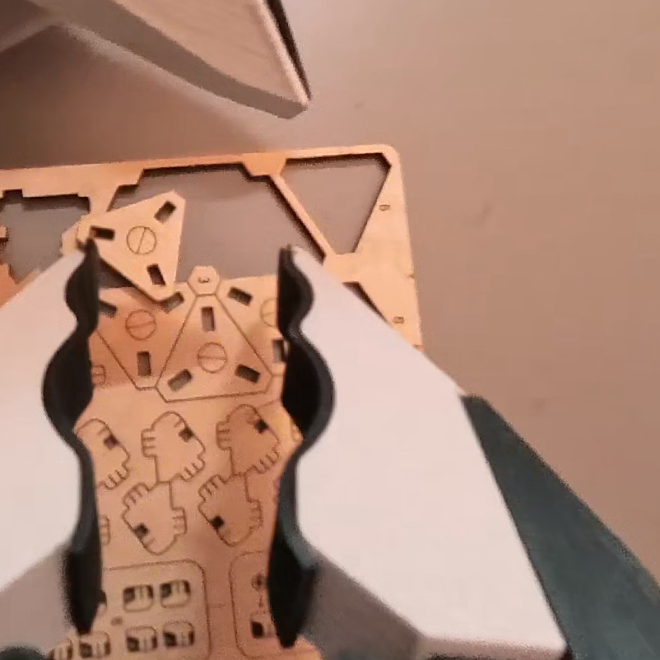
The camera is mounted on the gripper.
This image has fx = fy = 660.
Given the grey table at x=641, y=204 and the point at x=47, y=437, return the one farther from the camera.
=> the grey table at x=641, y=204
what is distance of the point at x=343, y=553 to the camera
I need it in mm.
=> roughly 73 mm
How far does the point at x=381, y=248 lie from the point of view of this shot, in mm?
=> roughly 184 mm
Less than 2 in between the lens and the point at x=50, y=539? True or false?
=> false
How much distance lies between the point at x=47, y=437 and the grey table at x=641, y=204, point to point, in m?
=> roughly 0.183 m
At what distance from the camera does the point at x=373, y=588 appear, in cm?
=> roughly 7.0 cm
